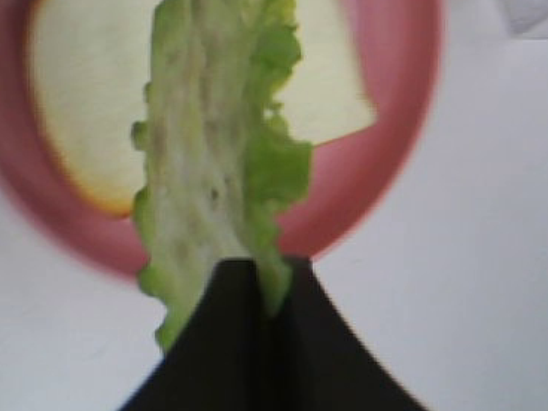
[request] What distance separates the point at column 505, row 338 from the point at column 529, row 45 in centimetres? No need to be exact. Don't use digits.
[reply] Sixteen centimetres
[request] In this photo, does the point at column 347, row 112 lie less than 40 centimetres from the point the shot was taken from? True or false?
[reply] True
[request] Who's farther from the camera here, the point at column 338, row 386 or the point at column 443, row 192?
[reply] The point at column 443, row 192
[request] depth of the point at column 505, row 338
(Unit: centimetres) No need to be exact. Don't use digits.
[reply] Forty centimetres
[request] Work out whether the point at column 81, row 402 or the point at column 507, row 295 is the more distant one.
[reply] The point at column 507, row 295
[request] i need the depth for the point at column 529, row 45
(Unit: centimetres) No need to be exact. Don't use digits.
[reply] Thirty-nine centimetres
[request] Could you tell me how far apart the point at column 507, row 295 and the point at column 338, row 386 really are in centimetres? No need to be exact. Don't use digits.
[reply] Thirty-four centimetres
